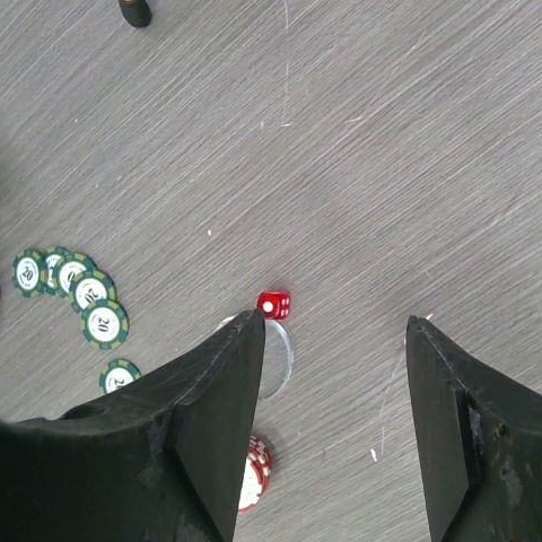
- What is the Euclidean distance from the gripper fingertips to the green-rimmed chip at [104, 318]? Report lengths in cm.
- About 29.2 cm straight-line.
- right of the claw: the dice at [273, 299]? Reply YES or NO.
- NO
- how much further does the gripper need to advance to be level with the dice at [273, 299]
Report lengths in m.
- Around 0.113 m forward.
